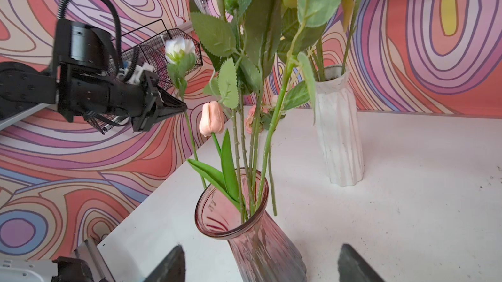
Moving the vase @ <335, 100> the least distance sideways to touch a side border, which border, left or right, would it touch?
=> Right
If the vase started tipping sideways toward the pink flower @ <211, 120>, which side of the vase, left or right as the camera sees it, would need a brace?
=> Left
